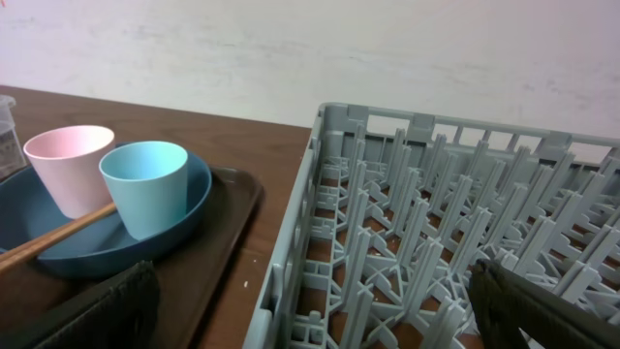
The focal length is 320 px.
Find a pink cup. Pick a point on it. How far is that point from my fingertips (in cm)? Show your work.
Where the fingertips would meet: pixel (306, 288), depth ≈ 9.5 cm
Pink cup: pixel (74, 166), depth ≈ 29.1 cm
Ahead = object depth − fingertip depth = 29.1 − 9.5 = 19.6 cm
Right of the fingertips ≈ -21.7 cm
Down from the fingertips ≈ -4.1 cm
Distance = √(ahead² + right² + down²) = √(19.6² + (-21.7)² + (-4.1)²) = 29.5 cm
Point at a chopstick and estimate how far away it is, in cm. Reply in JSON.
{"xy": [24, 252], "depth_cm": 22.7}
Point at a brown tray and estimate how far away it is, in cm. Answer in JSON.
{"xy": [190, 269], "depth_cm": 30.0}
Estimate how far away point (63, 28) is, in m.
0.60
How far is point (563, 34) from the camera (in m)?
0.49
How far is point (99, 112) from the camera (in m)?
0.60
